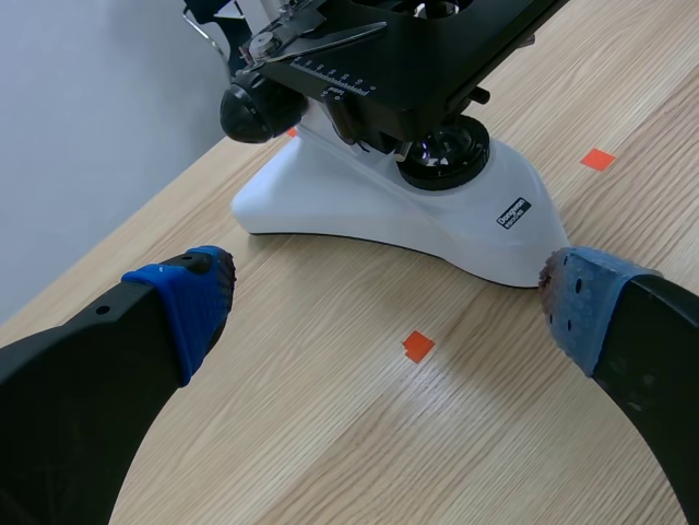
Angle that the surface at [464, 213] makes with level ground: 28 degrees
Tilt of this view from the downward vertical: 39 degrees
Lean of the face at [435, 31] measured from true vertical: 85 degrees
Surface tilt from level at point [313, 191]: 28 degrees
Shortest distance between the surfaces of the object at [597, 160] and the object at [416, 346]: 8 inches
